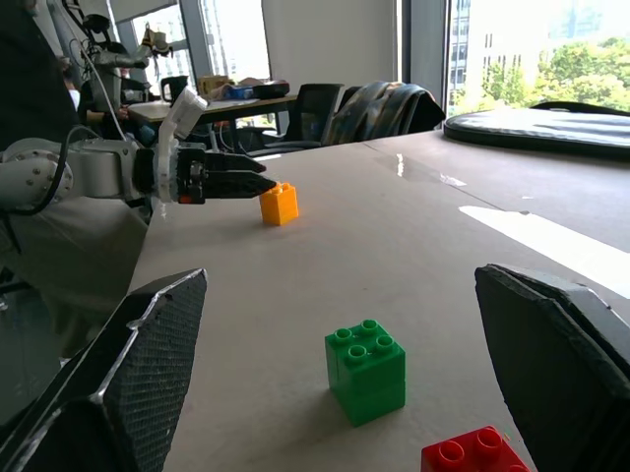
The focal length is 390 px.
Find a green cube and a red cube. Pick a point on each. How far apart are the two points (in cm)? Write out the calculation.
Green cube: pixel (364, 371), depth ~ 18.7 cm
Red cube: pixel (476, 454), depth ~ 13.9 cm
Offset in the image plane ~ 3.7 cm
Depth offset = 18.7 - 13.9 = 4.8 cm
Total distance = sqrt(offset in the image plane**2 + depth offset**2) = sqrt(3.7**2 + 4.8**2) = 6.1 cm
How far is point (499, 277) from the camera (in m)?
0.090
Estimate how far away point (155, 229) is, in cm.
47.5
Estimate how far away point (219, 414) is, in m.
0.213
